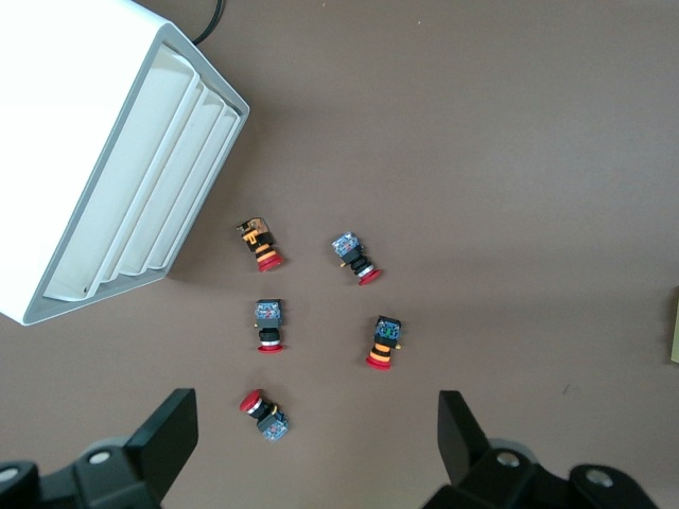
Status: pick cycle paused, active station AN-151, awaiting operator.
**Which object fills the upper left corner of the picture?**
A white box-like object with slots

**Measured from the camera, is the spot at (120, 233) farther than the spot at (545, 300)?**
nope

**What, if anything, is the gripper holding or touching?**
The gripper isn't holding or touching anything.

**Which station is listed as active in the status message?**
AN-151

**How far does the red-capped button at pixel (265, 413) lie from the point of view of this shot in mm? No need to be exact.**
635

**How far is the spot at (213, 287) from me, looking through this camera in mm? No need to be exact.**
627

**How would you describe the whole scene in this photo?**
Five small electronic parts with round red ends lie scattered on a plain brownish-grey surface. A large white box-like object with slots sits at the upper left, with a dark cable near it. Two black gripper fingers show at the bottom, and a bit of something yellow-green shows at the right edge.

